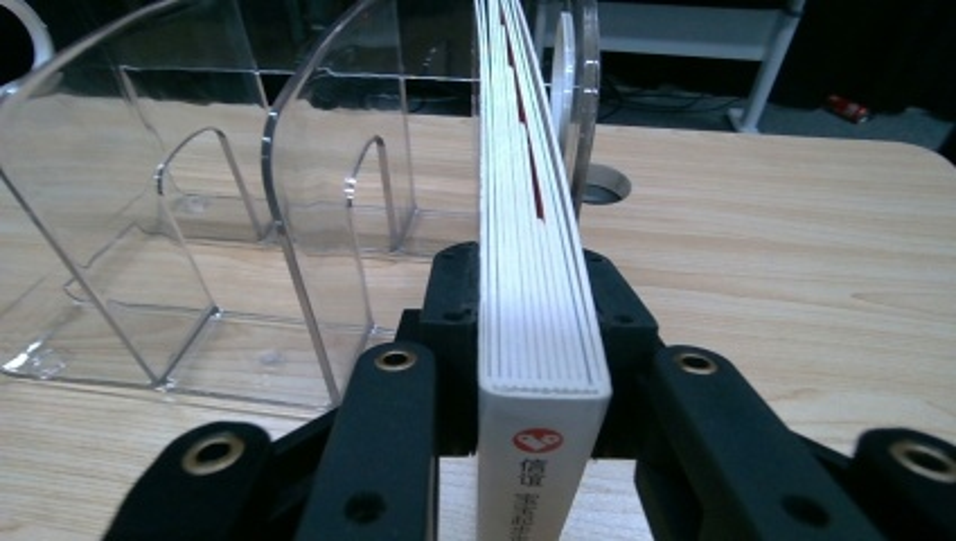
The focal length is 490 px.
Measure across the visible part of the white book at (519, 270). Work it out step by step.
Real size ≈ 1.7 cm
Opposite edges: (482, 270), (586, 270)
Size in the image = 586 - 482 = 104 px
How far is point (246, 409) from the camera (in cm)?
20.7
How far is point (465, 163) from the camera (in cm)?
34.9
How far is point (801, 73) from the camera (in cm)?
175.4
